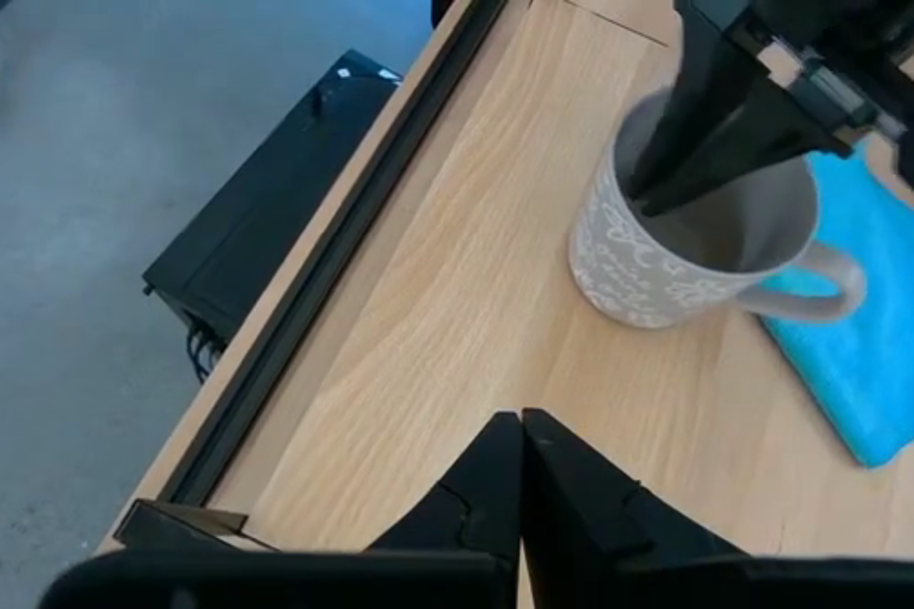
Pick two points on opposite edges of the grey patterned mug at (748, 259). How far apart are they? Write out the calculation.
Real size ≈ 13.8 cm
Endpoints: (595, 183), (852, 310)
Size in pixels = √((852 - 595)² + (310 - 183)²) = 287 px
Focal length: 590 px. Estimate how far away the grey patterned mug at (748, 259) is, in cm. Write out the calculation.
Distance from the camera = focal length × real size / size in pixels = 590 × 13.8 / 287 = 28.4 cm
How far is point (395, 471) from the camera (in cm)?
29.9
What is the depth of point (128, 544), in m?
0.150
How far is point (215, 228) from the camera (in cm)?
76.9
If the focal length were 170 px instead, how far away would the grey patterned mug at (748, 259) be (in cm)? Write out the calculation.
Distance from the camera = focal length × real size / size in pixels = 170 × 13.8 / 287 = 8.2 cm
